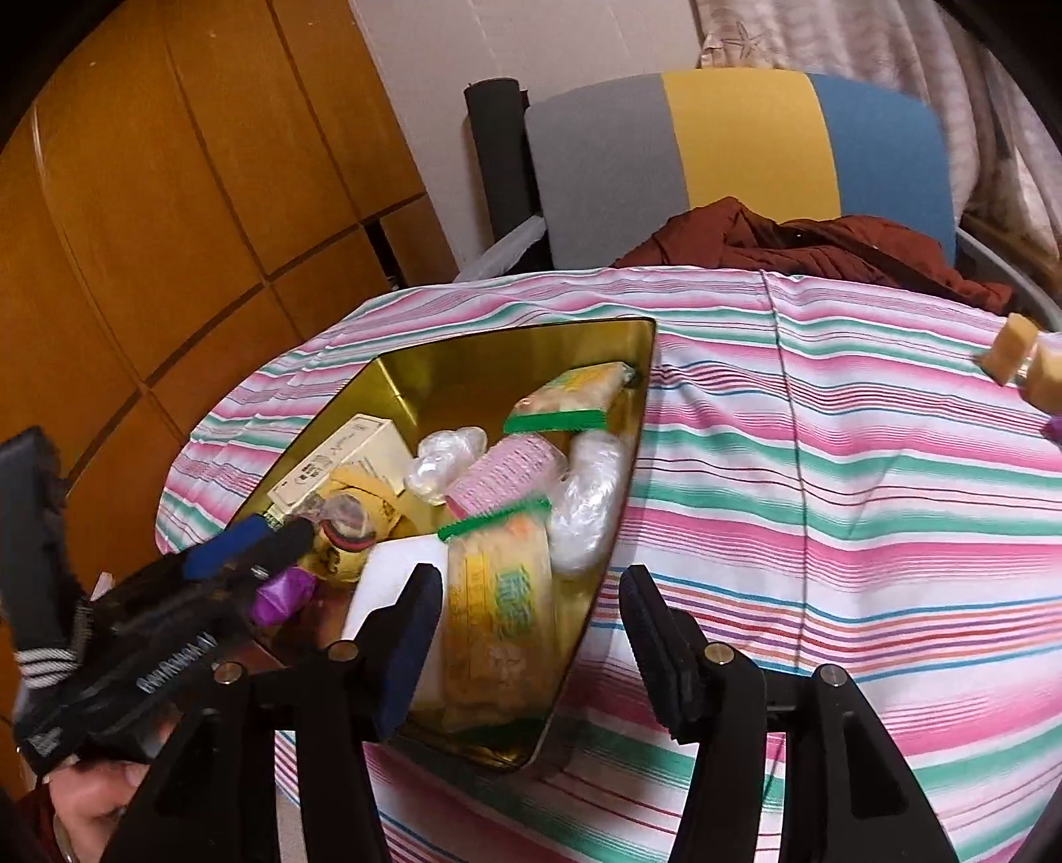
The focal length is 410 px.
> what move in the camera's directions, left/right, up/down and forward/back, gets the plastic bag at (584, 498) to where the small packet at (499, 630) is?
1.4 inches left, 2.0 inches down, 1.1 inches back.
> Toward the small packet at (499, 630), does the striped cloth at (838, 492) need to move up or down in the image?
Down.
> Would the gripper, opening to 0.88 inches, be too small for the plastic bag at (584, 498)? (yes/no)
Yes.
> To get the striped cloth at (838, 492) over to the small packet at (499, 630), would it have to go right or left in the image?
Left.
> what's the camera-frame offset from the plastic bag at (584, 498) to the purple snack packet at (289, 588) (left/right, up/down, forward/back)?
6.8 inches left, 2.4 inches down, 1.3 inches forward.
